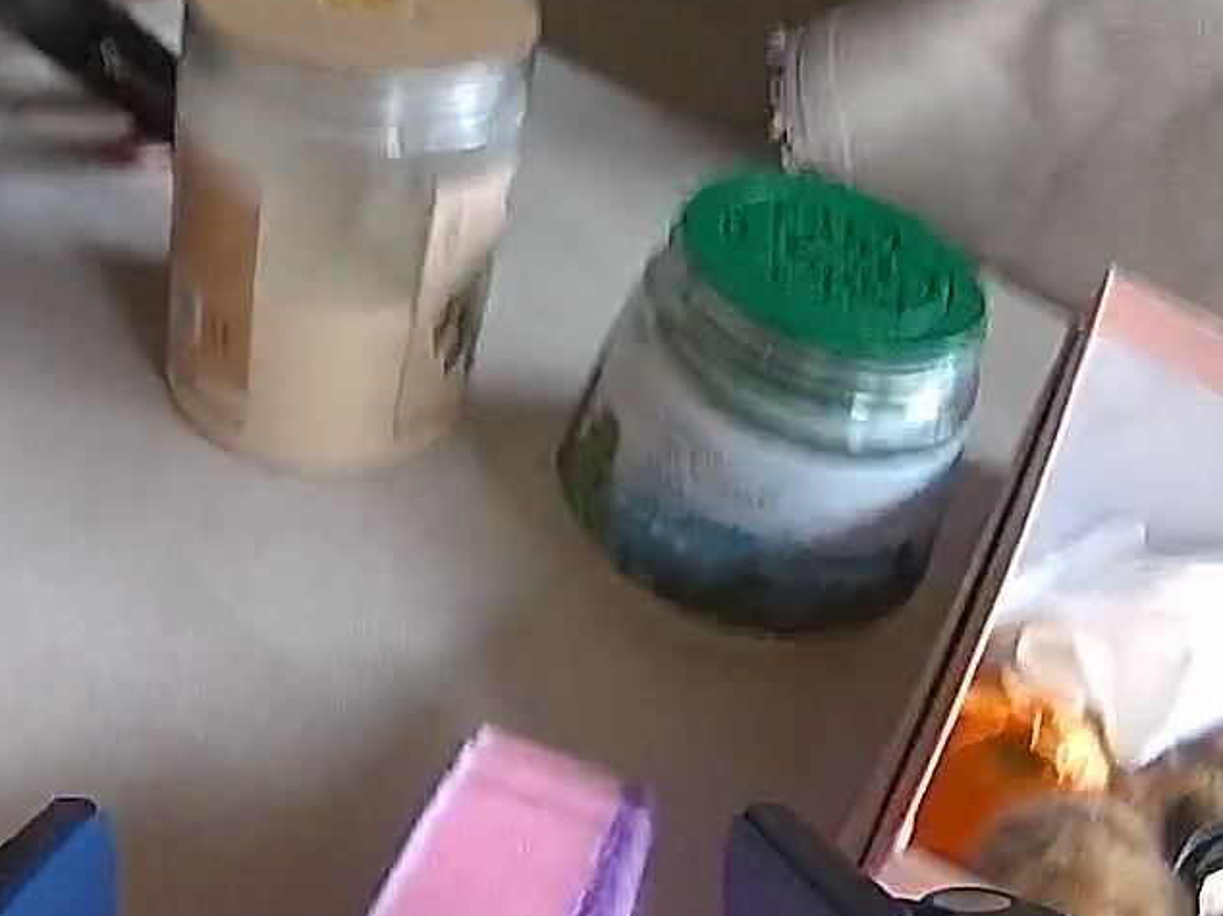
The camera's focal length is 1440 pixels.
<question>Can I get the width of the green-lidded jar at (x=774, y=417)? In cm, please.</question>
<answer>7.2</answer>
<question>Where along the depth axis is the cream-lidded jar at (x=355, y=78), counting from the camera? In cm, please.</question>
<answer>25.7</answer>
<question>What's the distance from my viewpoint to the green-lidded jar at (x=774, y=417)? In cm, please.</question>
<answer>25.7</answer>
